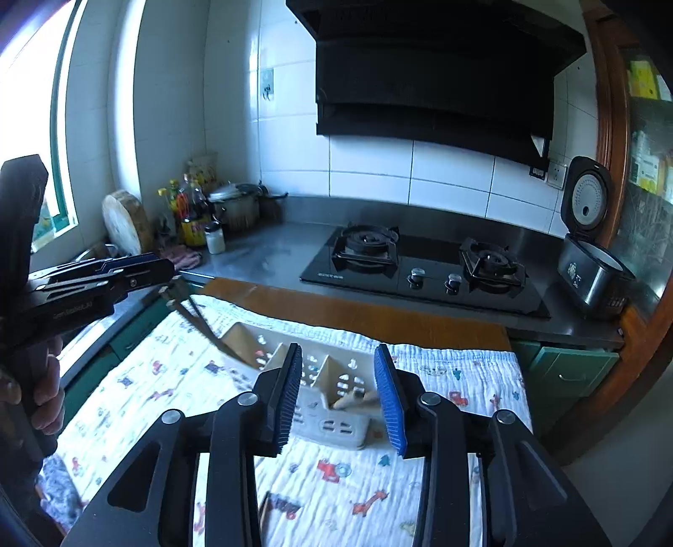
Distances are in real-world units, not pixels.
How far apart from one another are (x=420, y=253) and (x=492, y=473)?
85.6cm

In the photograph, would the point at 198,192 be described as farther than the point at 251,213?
No

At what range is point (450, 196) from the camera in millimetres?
901

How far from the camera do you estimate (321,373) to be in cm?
28.2

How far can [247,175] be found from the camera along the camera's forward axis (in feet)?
3.55

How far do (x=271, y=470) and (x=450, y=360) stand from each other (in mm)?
357

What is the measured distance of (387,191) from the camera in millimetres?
968

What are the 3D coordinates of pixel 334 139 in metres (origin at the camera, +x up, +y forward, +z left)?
(0.579, 0.906, 0.003)

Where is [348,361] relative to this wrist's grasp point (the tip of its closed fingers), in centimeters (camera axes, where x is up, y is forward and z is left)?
(-5.0, 16.2, -1.4)

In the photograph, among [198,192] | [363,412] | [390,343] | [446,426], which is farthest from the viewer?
[198,192]

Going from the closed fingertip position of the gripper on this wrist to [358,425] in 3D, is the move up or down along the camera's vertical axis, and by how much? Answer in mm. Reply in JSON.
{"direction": "down", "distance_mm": 123}

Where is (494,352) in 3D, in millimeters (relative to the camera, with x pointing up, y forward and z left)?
(-131, 438, -320)

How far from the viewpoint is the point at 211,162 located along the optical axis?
105.0cm

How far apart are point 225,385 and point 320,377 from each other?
213mm

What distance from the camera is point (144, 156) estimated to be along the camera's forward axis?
0.72 meters

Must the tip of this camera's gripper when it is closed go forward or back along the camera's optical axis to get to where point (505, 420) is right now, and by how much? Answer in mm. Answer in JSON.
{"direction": "back", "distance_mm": 65}

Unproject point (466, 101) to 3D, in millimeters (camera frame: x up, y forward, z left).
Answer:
(618, 618, -437)

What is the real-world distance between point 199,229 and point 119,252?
391mm

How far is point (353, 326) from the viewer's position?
53.2cm

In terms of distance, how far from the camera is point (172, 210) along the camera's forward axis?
86.4 centimetres

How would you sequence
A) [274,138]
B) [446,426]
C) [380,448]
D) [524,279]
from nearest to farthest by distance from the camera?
[446,426]
[380,448]
[524,279]
[274,138]

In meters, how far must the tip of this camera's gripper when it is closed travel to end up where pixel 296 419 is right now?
0.21

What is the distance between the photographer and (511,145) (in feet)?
2.18

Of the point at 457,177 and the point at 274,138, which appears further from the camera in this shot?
the point at 274,138

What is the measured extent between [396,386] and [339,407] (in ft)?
0.60

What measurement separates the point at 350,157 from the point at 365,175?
94mm
